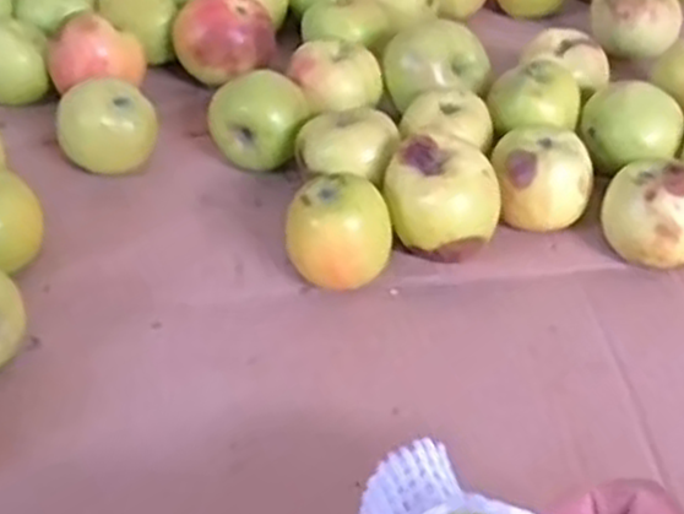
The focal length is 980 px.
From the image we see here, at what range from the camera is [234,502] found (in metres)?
0.459

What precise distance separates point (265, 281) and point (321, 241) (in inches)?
2.02

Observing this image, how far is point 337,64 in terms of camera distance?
0.652 metres

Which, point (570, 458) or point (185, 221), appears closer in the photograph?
point (570, 458)

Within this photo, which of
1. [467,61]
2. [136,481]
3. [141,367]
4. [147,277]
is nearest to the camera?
[136,481]

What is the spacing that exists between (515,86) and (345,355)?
8.63 inches

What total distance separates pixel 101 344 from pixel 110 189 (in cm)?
13.8

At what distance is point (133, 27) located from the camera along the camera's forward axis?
2.353ft

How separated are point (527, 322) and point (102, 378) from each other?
0.235 metres

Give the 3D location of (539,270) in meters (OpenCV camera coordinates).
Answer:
(0.119, 0.008, 0.579)

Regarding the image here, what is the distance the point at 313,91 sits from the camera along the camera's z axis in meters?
0.641

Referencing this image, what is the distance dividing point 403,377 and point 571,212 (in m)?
0.153

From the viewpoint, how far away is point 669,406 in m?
0.494

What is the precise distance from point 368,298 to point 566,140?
15.4 cm

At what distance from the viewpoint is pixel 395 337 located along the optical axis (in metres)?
0.534

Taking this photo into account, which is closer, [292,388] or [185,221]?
[292,388]

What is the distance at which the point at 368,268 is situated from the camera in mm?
544

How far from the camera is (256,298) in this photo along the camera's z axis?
22.14 inches

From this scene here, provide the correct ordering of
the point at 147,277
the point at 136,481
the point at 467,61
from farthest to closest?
the point at 467,61
the point at 147,277
the point at 136,481

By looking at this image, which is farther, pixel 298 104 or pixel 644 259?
pixel 298 104

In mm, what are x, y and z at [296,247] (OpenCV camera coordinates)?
(-26, -5, 554)

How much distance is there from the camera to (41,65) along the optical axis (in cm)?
68.6

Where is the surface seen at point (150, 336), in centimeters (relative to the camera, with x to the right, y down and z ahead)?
(-10.5, 4.4, 54.7)
